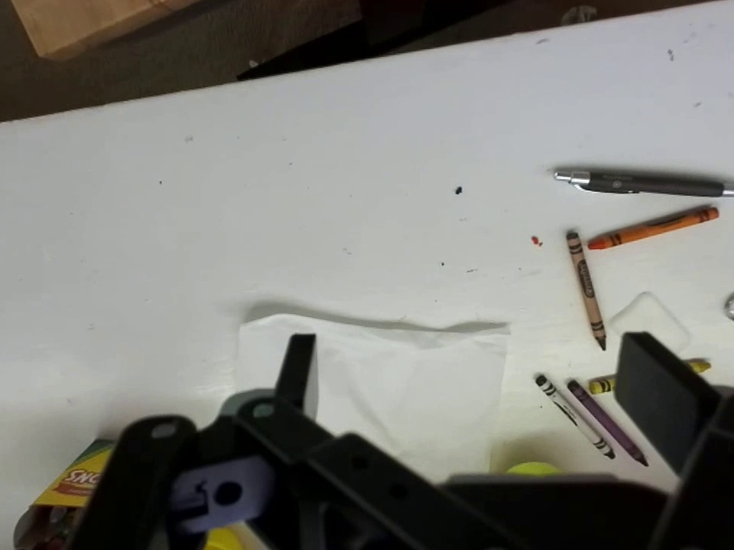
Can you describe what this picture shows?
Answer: A dark gripper is above a white table holding a white sheet of tissue or cloth, several crayons, a pen and a partly visible yellow and green crayon box.
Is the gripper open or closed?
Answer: The gripper is open, with its fingers spread apart.
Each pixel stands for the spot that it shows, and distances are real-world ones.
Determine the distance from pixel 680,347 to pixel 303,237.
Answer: 290mm
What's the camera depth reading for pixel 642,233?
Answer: 391mm
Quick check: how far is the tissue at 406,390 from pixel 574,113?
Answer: 233mm
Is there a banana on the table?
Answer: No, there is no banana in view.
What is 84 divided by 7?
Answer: It is 12.
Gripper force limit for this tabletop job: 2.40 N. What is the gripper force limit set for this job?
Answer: The gripper force limit is 2.40 N.
